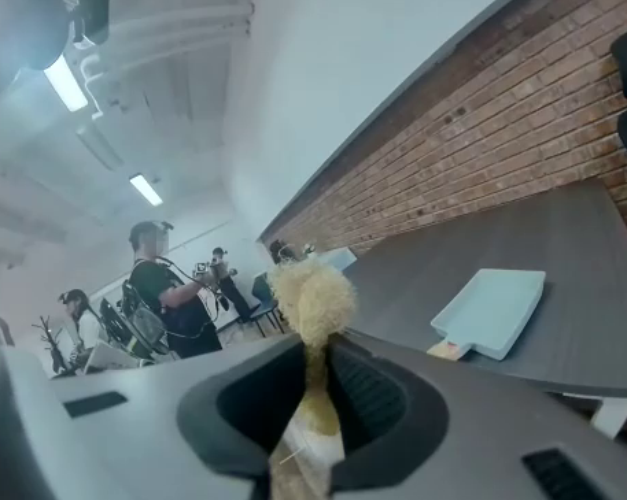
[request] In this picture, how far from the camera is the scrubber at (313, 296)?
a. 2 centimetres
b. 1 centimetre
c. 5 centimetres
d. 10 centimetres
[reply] d
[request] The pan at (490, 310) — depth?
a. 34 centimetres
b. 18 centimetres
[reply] a
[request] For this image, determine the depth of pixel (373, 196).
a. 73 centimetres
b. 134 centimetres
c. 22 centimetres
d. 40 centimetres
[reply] b
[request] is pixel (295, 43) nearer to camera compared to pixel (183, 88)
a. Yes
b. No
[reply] a
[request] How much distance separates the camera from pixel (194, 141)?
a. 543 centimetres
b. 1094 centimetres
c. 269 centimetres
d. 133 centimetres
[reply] c
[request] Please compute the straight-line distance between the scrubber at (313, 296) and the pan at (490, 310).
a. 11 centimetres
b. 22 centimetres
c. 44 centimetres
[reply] c
